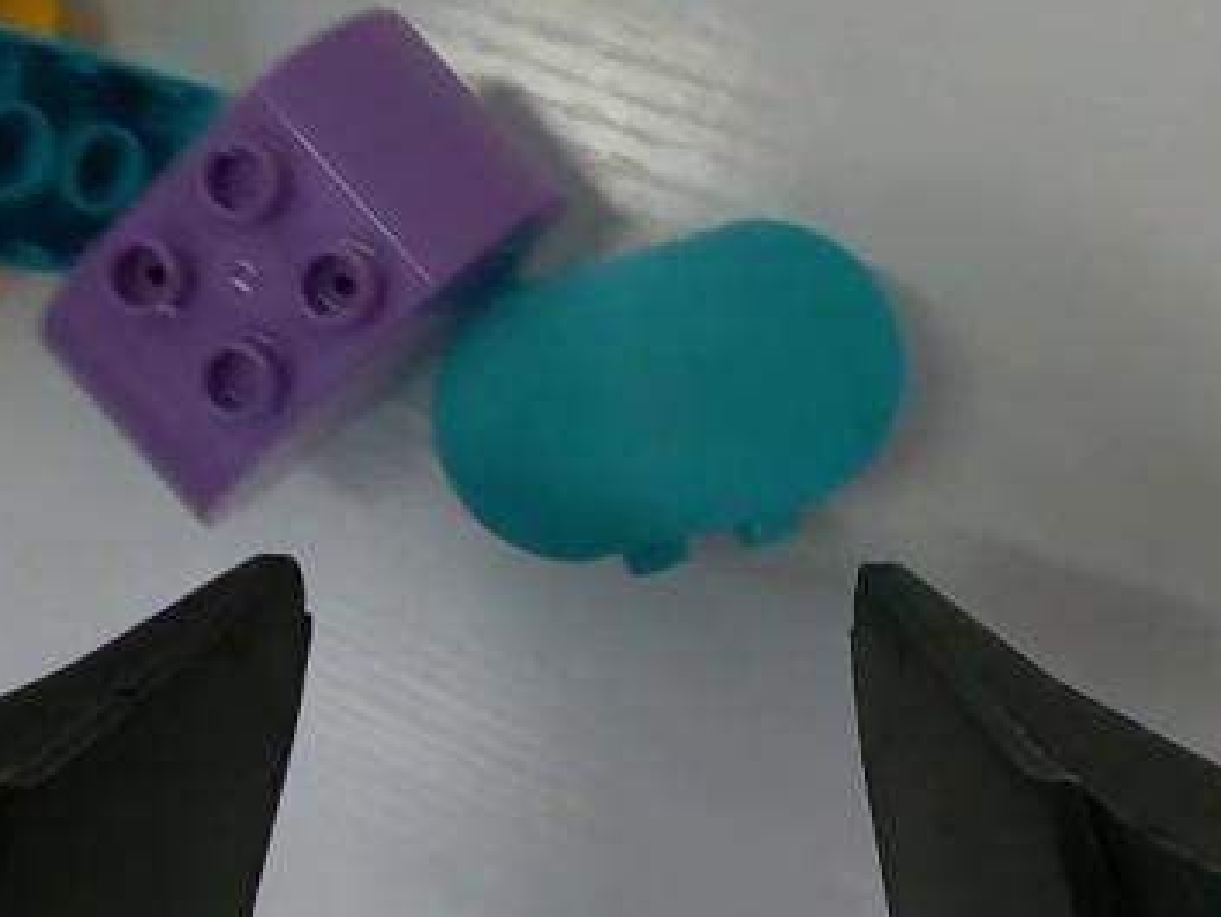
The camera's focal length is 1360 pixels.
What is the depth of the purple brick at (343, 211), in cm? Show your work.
Real size: about 5.8 cm
Edges: (111, 418), (473, 96)
Size in the image = sqrt((473 - 111)^2 + (418 - 96)^2) = 484 px
Depth = focal length * real size / size in the image = 1360 * 5.8 / 484 = 16.3 cm
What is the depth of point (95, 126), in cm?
19.0
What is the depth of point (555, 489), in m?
0.178
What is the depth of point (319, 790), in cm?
22.4
